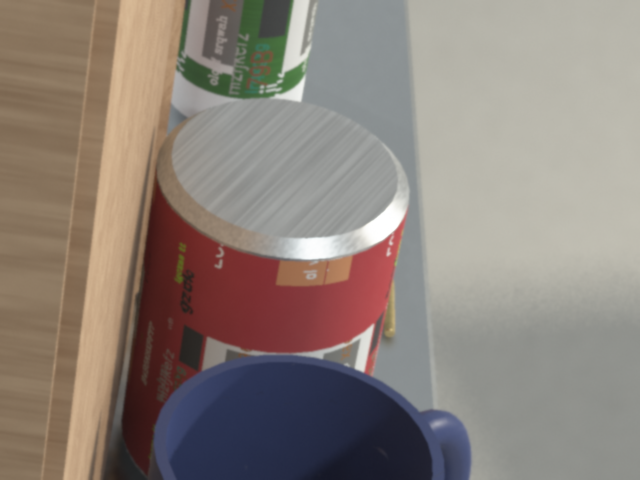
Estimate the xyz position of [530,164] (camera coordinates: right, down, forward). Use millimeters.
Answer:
(189, -68, 2437)

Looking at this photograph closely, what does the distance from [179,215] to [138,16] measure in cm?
23.0

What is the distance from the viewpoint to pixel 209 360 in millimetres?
787

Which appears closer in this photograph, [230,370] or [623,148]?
[230,370]

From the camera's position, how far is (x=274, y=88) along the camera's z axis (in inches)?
38.26

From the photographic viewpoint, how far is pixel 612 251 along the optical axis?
235.5 cm

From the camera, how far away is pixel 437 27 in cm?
258.6

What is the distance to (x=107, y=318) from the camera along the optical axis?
63.8 cm

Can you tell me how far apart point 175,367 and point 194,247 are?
0.150ft

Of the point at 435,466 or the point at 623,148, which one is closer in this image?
the point at 435,466

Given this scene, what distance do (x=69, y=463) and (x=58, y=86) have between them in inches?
4.20

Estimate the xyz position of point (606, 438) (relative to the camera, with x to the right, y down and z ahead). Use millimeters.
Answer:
(228, 158, 2165)

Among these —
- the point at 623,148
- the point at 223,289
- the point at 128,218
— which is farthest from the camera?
the point at 623,148

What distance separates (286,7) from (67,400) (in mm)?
457

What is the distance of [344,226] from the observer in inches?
30.20

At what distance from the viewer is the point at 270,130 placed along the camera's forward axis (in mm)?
797

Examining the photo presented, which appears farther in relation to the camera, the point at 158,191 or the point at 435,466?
the point at 158,191

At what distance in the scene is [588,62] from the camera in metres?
2.58

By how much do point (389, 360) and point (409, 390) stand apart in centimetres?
1.5

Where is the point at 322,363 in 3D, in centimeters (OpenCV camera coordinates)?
(0.1, 3.2, 71.3)

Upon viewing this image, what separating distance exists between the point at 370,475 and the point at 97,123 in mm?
276

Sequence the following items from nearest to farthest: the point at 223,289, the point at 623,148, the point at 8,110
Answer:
the point at 8,110 → the point at 223,289 → the point at 623,148

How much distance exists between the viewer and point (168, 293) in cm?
78.5
